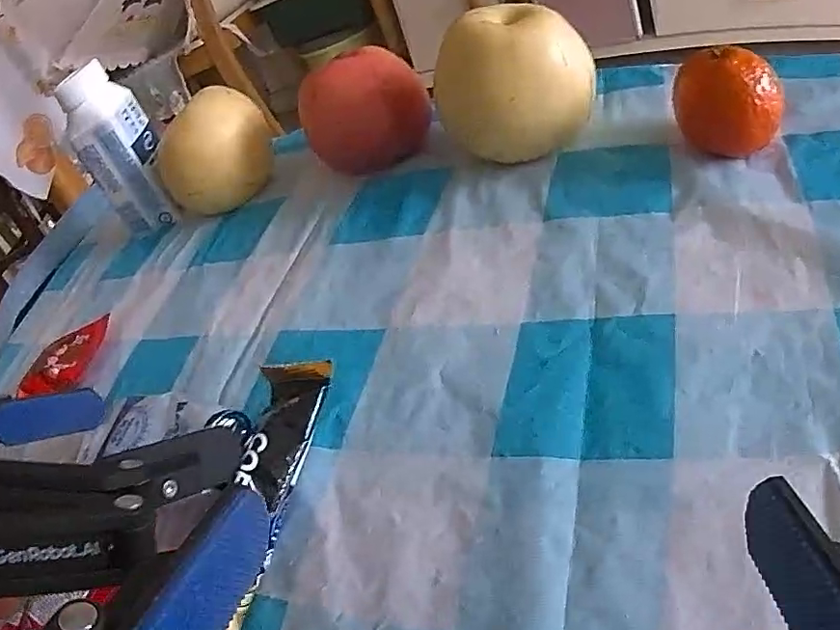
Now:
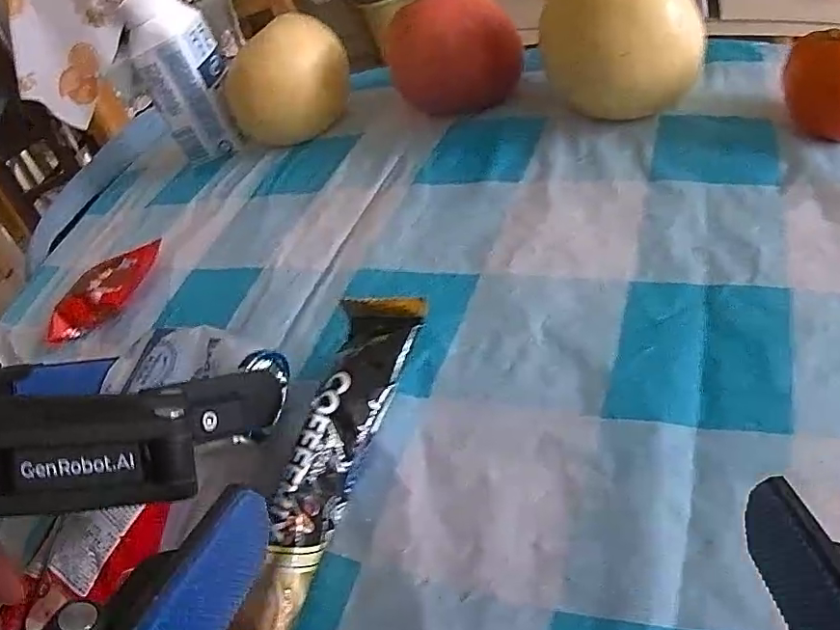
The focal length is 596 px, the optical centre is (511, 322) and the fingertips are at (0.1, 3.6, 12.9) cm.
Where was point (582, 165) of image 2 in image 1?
[482, 212]
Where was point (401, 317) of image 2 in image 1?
[311, 380]
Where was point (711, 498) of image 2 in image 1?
[593, 526]
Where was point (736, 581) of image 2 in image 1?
[619, 603]
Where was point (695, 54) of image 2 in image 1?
[586, 89]
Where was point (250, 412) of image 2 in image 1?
[209, 471]
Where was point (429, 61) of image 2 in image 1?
[338, 123]
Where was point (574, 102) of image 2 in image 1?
[472, 150]
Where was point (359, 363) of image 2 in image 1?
[275, 424]
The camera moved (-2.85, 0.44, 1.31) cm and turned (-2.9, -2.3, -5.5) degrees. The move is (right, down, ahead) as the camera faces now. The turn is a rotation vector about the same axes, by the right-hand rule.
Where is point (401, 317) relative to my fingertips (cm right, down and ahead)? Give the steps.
Same point in image 1: (311, 380)
Lens distortion: too large to triangulate
Depth ≈ 18.9 cm
Right of the camera = (x - centre x) · depth / focal length = (401 - 511) · 18.9 / 596 = -3.5 cm
Down from the camera = (y - centre y) · depth / focal length = (317 - 322) · 18.9 / 596 = -0.2 cm
From the fingertips = (right, down, depth) - fingertips = (-3.5, -0.2, 18.9) - (0.1, 3.6, 12.9) = (-3.6, -3.8, 6.0) cm
Between the fingers? no
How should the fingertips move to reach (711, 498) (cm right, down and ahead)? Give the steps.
Same point in image 1: (593, 526)
Lens distortion: too large to triangulate
Depth ≈ 14.5 cm
Right of the camera ≈ 5.2 cm
Down from the camera ≈ 4.6 cm
From the fingertips = (right, down, depth) - fingertips = (5.2, 4.6, 14.5) - (0.1, 3.6, 12.9) = (5.1, 1.0, 1.6) cm
Between the fingers? no
